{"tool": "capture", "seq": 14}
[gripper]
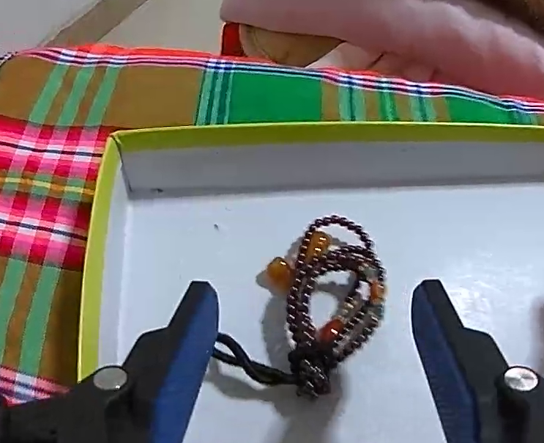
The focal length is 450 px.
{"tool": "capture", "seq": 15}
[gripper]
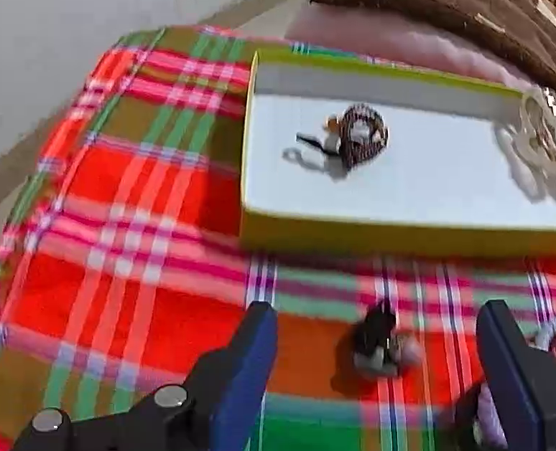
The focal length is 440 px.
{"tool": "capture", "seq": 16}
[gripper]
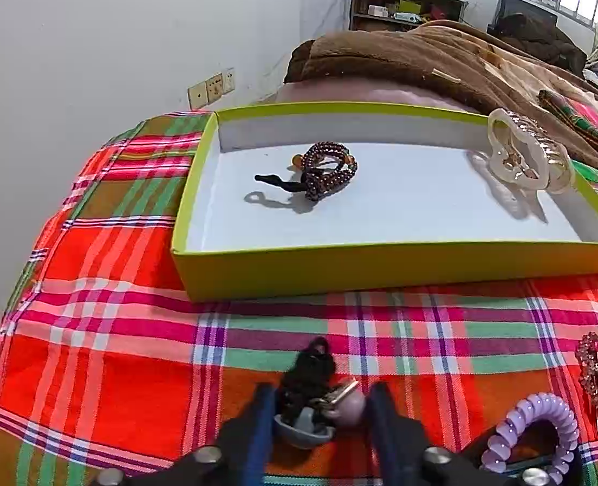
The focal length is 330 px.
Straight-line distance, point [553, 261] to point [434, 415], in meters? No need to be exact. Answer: Somewhere around 0.11 metres.
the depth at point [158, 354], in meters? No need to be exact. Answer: 0.13 metres.
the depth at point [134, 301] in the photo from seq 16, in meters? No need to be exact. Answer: Point [134, 301] in the photo from seq 16 sits about 0.15 metres away.
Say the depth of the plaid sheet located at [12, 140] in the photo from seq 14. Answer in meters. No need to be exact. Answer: Its depth is about 0.18 metres.
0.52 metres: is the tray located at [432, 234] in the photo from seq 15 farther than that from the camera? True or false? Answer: false
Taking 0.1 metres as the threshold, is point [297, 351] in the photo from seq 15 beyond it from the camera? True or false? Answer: true
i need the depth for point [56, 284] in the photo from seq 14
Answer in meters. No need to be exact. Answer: The depth is 0.15 metres.
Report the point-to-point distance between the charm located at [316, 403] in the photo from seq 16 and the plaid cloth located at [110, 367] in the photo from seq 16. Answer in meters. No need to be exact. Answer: About 0.09 metres, straight-line.
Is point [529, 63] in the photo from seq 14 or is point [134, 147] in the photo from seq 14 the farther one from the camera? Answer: Point [529, 63] in the photo from seq 14 is farther.
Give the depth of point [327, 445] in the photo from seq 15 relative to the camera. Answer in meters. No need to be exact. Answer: Its depth is about 0.17 metres.
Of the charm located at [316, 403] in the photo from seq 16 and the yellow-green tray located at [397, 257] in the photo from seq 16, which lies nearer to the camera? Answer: I'd say the charm.
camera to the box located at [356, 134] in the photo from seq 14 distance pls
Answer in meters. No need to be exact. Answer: 0.16 metres from the camera.
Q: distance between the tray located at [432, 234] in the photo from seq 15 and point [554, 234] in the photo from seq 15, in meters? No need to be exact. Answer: Roughly 0.08 metres.
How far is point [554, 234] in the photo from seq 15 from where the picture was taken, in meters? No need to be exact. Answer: Approximately 0.22 metres.
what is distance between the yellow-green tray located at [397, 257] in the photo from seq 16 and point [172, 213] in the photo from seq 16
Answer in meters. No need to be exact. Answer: Approximately 0.14 metres.
